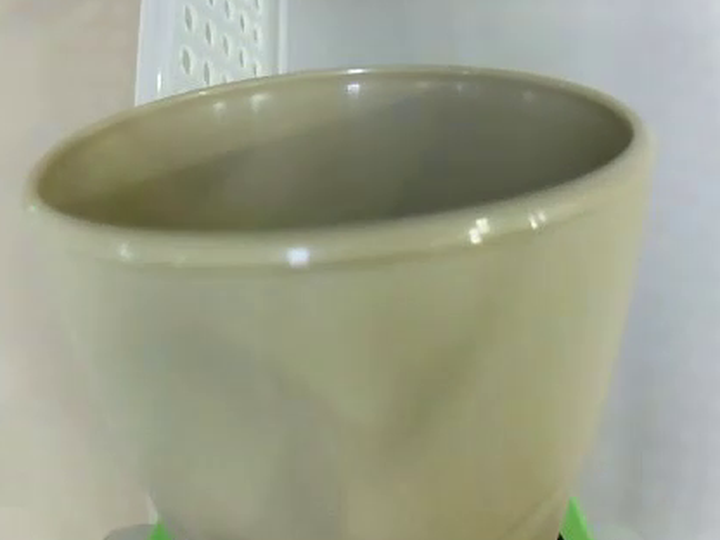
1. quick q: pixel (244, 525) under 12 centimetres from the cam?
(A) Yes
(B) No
A
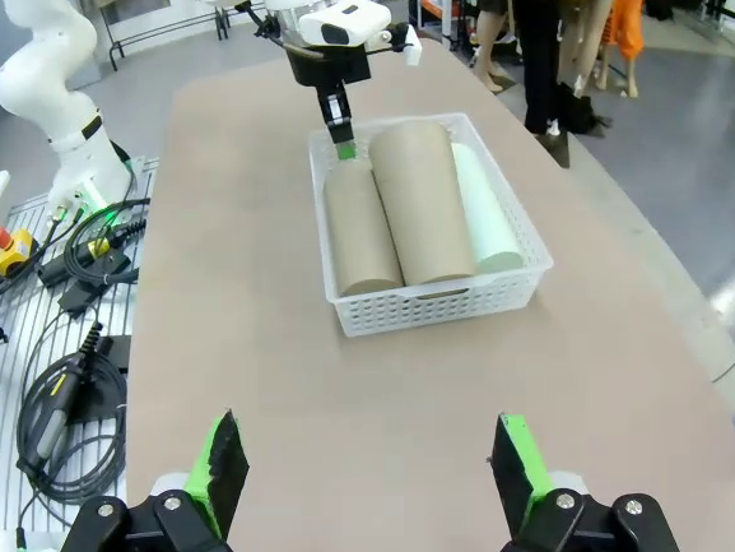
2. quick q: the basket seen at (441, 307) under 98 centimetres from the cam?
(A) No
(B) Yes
B
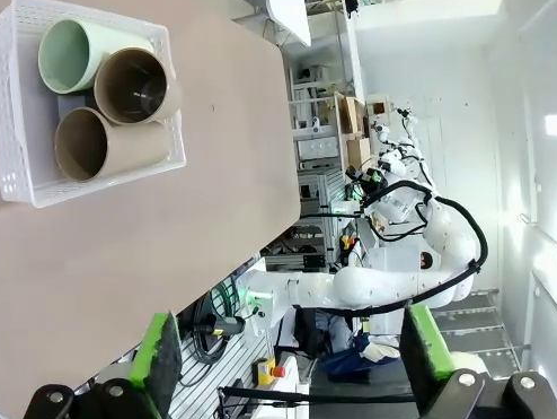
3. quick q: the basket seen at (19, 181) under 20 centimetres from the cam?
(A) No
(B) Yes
A
